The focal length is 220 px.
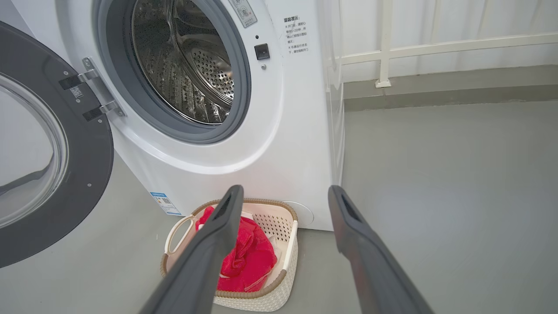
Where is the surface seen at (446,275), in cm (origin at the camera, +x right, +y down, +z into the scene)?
(34.0, 24.2, 41.8)

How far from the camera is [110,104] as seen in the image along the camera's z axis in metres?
0.479

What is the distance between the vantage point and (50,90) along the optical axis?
388 millimetres

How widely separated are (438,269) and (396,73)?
988 millimetres

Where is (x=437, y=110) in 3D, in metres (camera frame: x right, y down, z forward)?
(0.691, -0.197, 0.910)

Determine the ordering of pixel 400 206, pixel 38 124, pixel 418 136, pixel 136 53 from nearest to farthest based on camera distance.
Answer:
pixel 38 124
pixel 136 53
pixel 400 206
pixel 418 136

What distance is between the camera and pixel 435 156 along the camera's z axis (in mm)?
698

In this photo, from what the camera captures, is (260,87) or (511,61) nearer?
(260,87)

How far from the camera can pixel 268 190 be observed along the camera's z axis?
504 mm

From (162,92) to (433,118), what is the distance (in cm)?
99.1

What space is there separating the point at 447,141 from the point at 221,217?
0.912 meters

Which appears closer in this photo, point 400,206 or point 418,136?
point 400,206

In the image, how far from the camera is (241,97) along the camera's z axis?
15.44 inches

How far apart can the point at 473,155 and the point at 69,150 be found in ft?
3.512

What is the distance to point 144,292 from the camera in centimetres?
53.8

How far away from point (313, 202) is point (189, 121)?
359mm

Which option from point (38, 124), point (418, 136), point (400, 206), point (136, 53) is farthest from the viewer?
point (418, 136)

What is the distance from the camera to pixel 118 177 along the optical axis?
107.5cm

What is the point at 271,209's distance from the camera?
518 millimetres

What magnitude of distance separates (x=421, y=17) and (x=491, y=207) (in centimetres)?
84.0

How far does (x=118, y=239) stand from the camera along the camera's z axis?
0.723 meters

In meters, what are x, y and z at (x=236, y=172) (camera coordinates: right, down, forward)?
(-0.097, 0.039, 0.497)

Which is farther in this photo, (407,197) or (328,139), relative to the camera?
(407,197)
